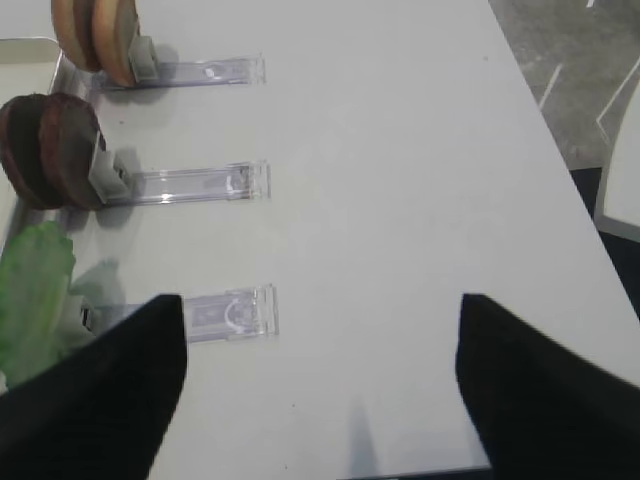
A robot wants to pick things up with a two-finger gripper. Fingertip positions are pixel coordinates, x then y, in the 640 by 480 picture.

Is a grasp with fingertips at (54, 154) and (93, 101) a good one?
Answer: No

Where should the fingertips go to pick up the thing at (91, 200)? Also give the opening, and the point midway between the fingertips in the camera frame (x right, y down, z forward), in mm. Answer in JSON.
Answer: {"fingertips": [[30, 146], [109, 137]], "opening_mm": 57, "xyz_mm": [-189, -62, 369]}

